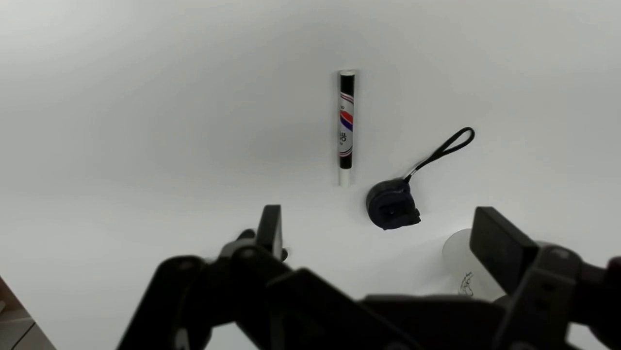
the point at (195, 152) z-depth (centimeters): 43.6
the mug at (456, 258) observed depth (centimeters): 48.7
the point at (494, 126) depth value (centimeters): 44.3
3D distance between the point at (521, 67) and the mug at (456, 258) (centimeters): 25.3
